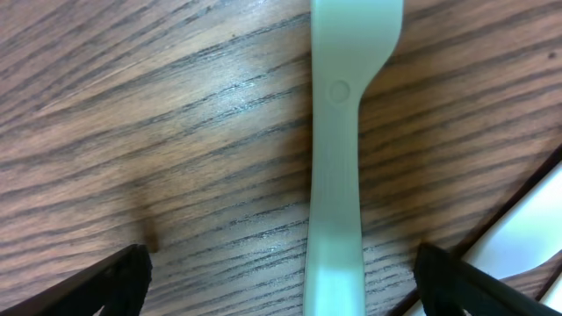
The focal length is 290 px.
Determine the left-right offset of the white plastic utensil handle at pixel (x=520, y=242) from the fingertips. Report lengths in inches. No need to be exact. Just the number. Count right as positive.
3
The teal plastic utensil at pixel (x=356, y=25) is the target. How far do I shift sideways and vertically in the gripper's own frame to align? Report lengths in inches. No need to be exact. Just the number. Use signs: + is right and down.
(1, -3)
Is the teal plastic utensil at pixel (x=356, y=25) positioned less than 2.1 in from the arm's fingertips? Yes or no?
no
